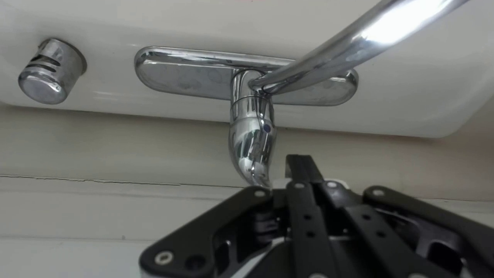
real distance the faucet handle located at column 252, row 152 to the metal cap located at column 52, row 73 - 213 millimeters.
